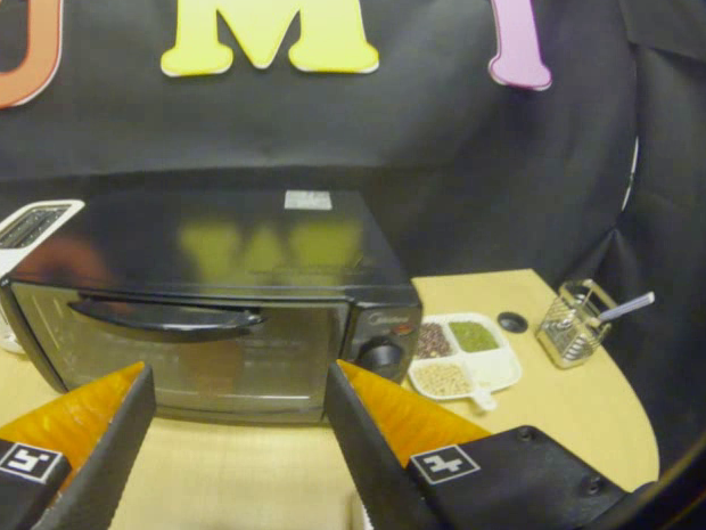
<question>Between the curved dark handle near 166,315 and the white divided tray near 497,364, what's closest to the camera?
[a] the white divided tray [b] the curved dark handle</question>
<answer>[b]</answer>
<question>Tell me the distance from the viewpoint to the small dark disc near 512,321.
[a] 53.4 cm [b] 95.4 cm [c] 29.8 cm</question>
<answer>[a]</answer>
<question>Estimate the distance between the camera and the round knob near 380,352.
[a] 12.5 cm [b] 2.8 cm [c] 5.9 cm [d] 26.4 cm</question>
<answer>[d]</answer>
